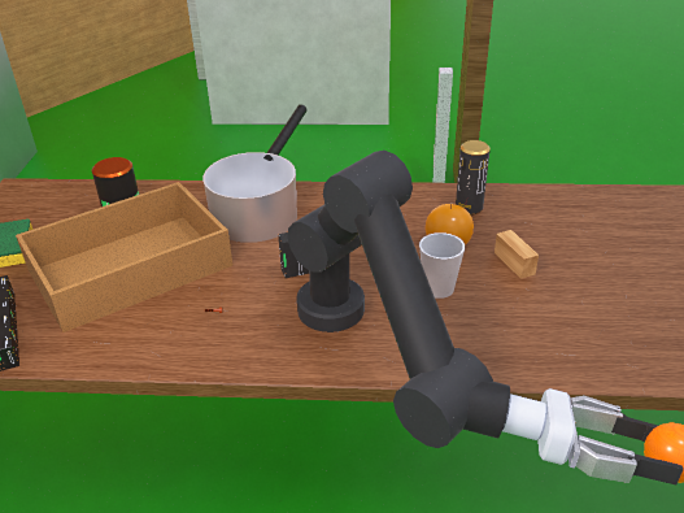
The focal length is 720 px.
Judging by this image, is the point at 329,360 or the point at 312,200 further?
the point at 312,200

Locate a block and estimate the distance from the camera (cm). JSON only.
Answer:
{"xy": [515, 253], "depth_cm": 121.1}

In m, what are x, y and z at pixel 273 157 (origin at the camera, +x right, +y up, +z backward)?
(-0.132, 0.189, -1.391)

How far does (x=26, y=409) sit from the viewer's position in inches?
78.19

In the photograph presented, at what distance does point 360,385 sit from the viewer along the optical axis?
102.4 centimetres

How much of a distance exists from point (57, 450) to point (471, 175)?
1299mm

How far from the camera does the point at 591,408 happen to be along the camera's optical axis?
85.1cm

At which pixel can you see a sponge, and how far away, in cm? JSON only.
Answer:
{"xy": [5, 243], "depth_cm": 128.3}

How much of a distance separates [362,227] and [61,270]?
24.30 inches

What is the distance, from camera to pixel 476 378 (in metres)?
0.826

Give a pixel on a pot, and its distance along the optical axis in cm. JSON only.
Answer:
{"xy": [253, 182], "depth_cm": 143.1}

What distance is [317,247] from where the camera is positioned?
3.363ft

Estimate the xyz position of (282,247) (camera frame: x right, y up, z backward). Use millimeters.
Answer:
(-99, 15, -1193)

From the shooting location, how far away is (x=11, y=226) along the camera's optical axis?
132.7cm

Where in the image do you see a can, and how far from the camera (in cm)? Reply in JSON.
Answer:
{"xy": [473, 175], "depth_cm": 132.3}

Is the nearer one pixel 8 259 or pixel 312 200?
pixel 8 259

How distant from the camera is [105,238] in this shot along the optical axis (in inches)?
51.67

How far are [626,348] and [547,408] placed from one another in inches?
12.44

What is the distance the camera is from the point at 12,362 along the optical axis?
1060mm

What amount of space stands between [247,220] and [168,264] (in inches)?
6.95
